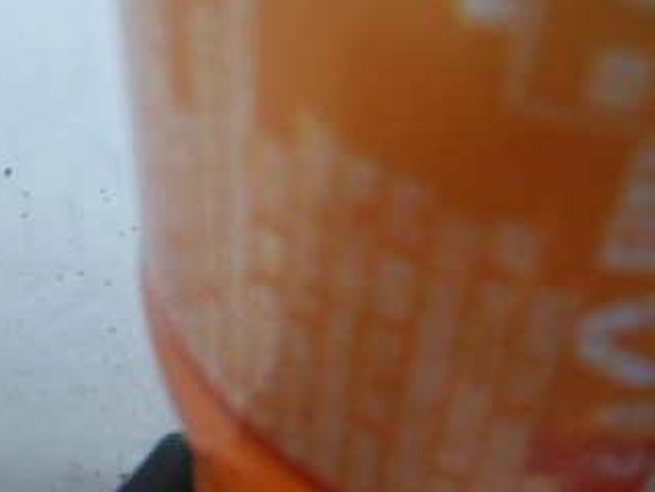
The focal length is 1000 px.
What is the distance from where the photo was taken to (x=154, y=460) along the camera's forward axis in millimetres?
113

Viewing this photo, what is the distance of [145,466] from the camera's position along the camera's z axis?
0.112m

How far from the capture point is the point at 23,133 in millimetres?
214

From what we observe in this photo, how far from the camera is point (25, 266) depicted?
19.0 centimetres

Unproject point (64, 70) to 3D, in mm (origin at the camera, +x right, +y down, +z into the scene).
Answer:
(-58, -39, 228)

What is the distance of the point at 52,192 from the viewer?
203 mm

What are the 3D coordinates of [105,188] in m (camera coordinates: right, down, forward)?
(-0.044, -0.011, 0.204)

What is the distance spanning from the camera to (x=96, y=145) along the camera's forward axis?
21.3cm

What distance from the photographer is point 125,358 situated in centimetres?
17.7

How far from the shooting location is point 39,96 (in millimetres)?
222

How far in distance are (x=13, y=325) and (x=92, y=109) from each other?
0.192ft

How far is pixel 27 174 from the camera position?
206 mm

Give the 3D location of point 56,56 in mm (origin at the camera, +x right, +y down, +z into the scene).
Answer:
(-61, -43, 231)
